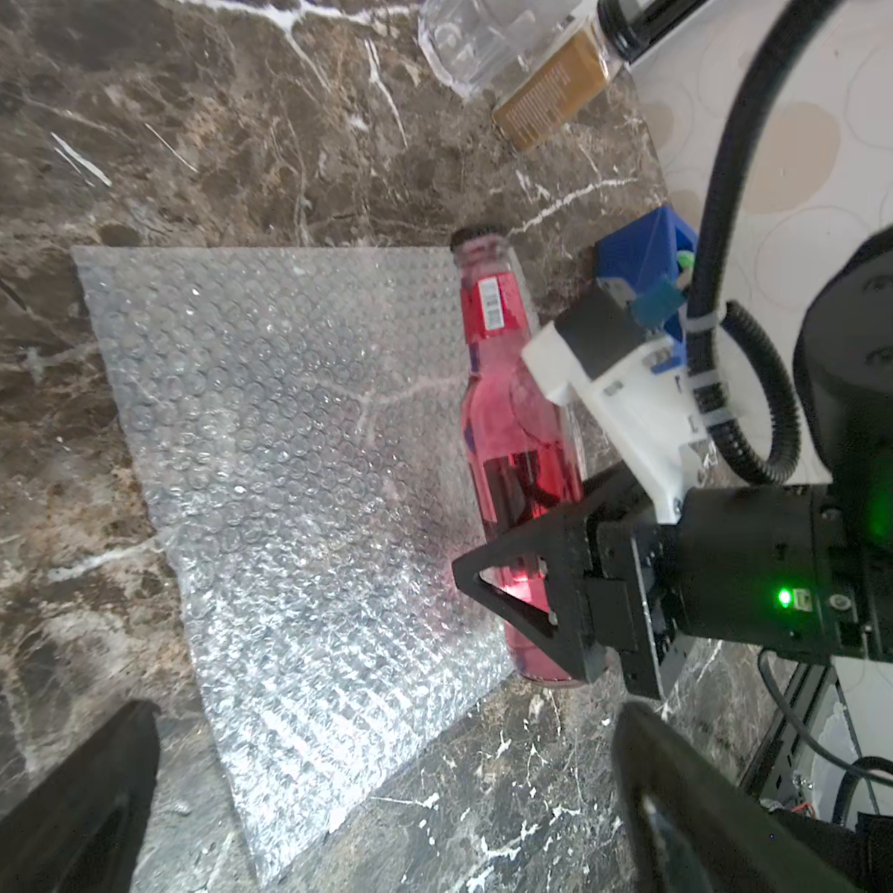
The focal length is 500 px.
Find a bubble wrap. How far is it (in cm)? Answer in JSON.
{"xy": [289, 361], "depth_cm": 25.7}
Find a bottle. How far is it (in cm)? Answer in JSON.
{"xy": [512, 423], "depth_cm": 23.0}
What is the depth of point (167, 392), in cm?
21.8
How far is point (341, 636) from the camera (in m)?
0.246
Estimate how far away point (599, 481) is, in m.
0.246
